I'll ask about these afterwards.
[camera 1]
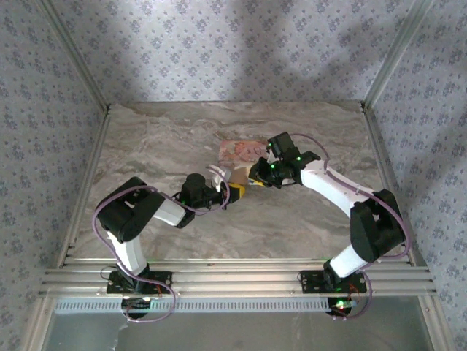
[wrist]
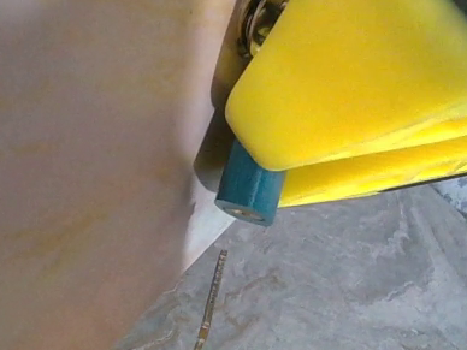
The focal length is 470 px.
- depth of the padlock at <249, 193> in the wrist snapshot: 8.6cm.
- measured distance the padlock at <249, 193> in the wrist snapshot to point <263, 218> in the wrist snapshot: 0.8cm.
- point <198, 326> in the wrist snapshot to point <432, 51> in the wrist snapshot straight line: 17.4cm.
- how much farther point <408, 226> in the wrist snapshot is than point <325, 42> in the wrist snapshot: 38.2cm.
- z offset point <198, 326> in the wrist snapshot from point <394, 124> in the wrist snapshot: 14.1cm.
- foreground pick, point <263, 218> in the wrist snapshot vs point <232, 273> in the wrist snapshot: Point <263, 218> in the wrist snapshot.
